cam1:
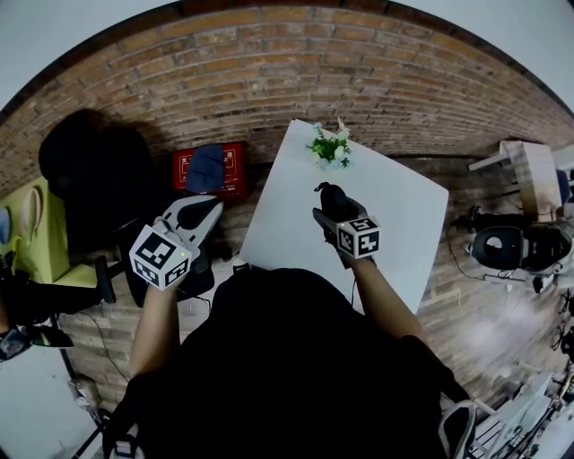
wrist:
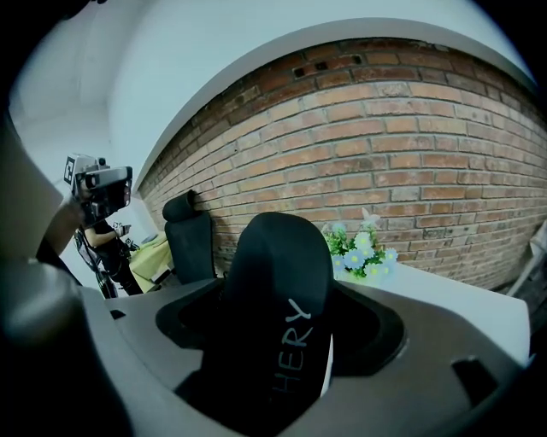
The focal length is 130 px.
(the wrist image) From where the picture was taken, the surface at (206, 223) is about 69.0 cm away.
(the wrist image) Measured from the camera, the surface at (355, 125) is 31.6 cm away.
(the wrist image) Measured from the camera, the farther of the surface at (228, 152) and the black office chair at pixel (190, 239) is the black office chair at pixel (190, 239).
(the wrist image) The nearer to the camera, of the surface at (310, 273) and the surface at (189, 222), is the surface at (310, 273).
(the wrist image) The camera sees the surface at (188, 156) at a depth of 64.5 cm.
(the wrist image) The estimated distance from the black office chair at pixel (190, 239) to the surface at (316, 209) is 77.3 cm.
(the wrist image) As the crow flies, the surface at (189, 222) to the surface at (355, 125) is 96.3 cm.
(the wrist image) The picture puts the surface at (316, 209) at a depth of 50.6 cm.
